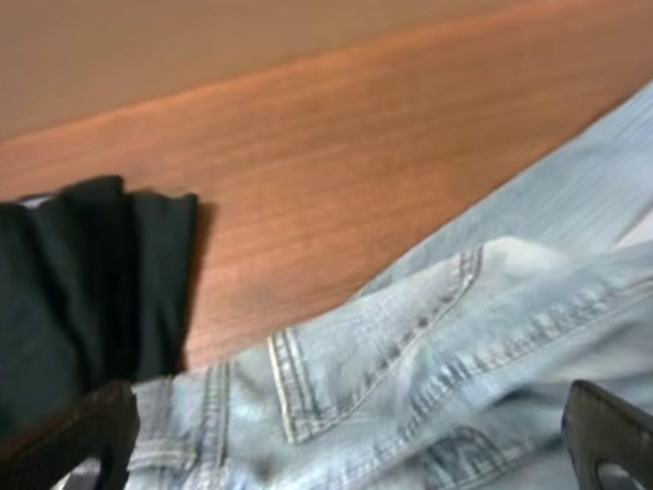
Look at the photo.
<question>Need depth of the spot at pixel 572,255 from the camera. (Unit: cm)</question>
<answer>~27.5 centimeters</answer>
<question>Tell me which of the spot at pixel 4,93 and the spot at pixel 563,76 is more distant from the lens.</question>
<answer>the spot at pixel 4,93</answer>
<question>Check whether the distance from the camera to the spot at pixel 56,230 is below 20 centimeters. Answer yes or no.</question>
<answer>no</answer>
